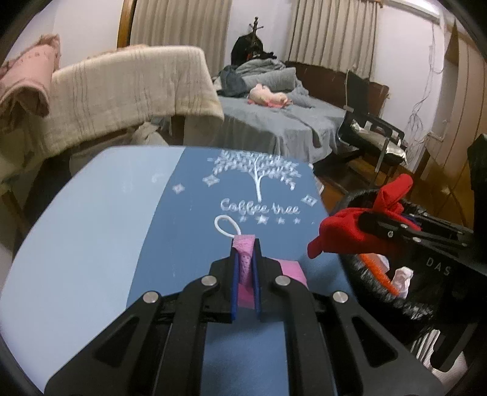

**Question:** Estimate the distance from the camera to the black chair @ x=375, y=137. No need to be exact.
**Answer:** That's 41 inches.

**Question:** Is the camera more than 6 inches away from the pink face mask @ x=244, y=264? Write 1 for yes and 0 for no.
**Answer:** 0

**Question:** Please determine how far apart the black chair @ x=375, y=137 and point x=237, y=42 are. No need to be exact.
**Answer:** Around 103 inches, point to point.

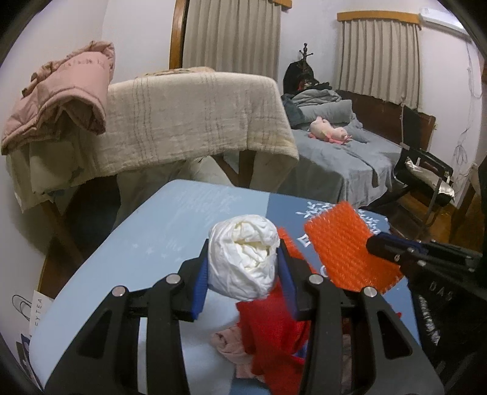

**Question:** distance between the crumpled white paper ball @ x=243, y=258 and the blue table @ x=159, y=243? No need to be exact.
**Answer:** Approximately 10 inches.

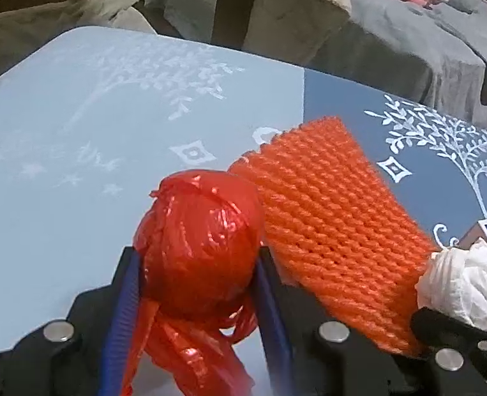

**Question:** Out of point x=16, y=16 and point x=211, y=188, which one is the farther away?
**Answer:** Point x=16, y=16 is more distant.

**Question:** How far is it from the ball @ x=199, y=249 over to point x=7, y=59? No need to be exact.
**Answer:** That's roughly 61 inches.

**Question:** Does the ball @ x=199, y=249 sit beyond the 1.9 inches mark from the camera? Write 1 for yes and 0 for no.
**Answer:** 1

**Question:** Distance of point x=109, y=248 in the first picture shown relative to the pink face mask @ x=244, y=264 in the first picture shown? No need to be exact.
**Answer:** Approximately 8 inches.

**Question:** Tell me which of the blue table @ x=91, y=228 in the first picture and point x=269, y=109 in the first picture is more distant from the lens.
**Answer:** Point x=269, y=109 in the first picture is the farther one.

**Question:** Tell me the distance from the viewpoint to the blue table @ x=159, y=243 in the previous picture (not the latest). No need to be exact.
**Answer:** Roughly 12 inches from the viewpoint.

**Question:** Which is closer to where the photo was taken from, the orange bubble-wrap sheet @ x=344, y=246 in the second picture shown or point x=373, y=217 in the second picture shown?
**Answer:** That's the orange bubble-wrap sheet @ x=344, y=246 in the second picture shown.

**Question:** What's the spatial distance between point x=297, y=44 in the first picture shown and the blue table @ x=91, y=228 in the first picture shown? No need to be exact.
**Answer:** I get 135 inches.

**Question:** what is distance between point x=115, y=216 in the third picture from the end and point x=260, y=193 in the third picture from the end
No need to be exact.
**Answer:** roughly 10 inches

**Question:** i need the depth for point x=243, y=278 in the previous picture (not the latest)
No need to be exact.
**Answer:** Approximately 4 inches.

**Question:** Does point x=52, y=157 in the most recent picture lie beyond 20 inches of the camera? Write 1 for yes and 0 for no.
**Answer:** 0

